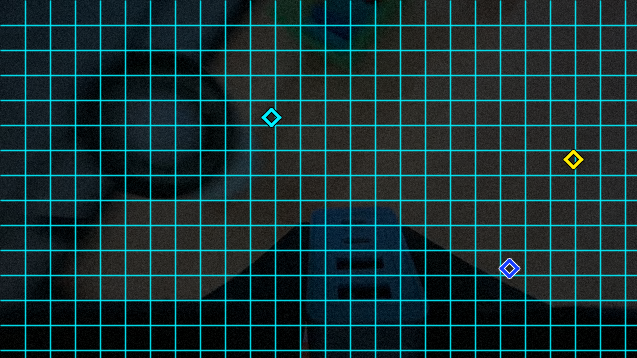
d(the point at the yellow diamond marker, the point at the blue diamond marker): 12.7 centimeters
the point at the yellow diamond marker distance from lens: 31.5 centimeters
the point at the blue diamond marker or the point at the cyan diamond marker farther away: The point at the cyan diamond marker
